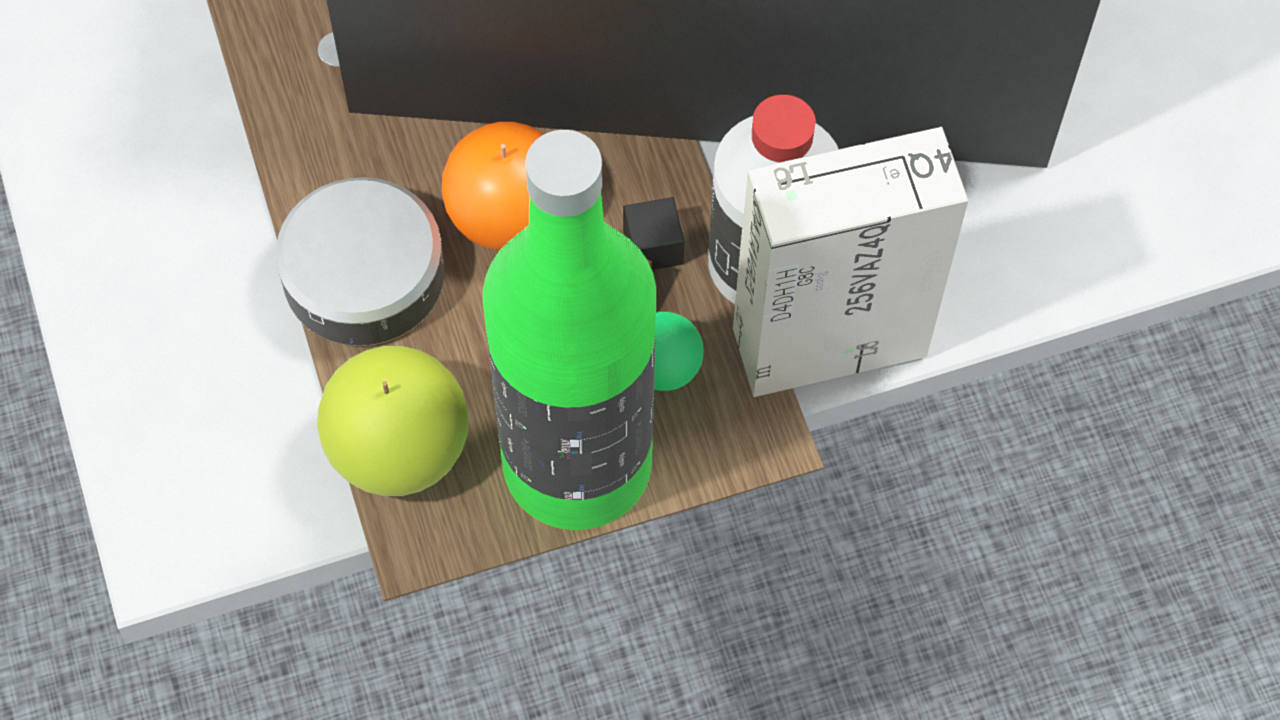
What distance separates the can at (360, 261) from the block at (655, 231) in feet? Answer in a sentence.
That's roughly 0.5 feet.
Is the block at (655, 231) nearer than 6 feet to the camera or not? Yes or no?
yes
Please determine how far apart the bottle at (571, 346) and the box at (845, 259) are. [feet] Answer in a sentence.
That's roughly 0.5 feet.
